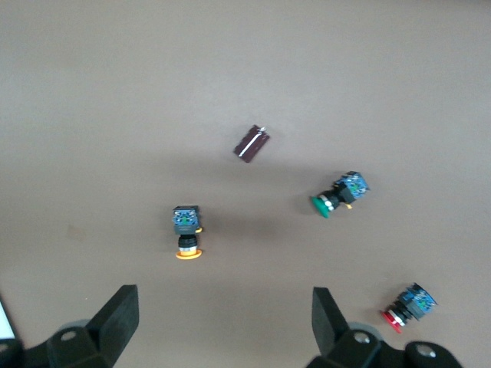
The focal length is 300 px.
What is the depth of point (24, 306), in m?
0.501
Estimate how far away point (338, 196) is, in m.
0.435
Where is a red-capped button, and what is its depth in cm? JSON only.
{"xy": [406, 305], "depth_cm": 46.3}
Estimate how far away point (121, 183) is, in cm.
46.1
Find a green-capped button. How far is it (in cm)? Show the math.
Location: (337, 195)
Endpoints: (318, 211), (363, 179)
Size in the image = √((363 − 318)² + (211 − 179)²) = 55 px
Physical size ≈ 8.1 cm
Distance = focal length × physical size ÷ size in the image = 300 × 8.1 ÷ 55 = 44.2 cm
